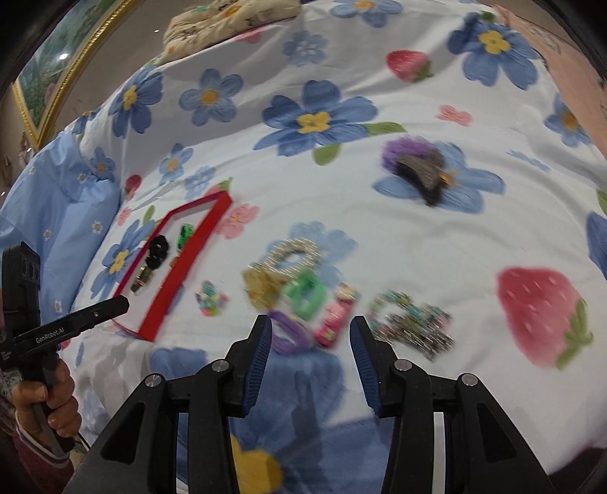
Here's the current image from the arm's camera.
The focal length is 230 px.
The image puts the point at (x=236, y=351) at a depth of 3.5 inches.
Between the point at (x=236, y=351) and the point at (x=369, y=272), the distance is 6.1 inches.
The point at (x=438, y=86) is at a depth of 14.2 inches.
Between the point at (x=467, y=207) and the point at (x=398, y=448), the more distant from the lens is the point at (x=467, y=207).
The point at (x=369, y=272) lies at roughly 8.4 inches from the camera.
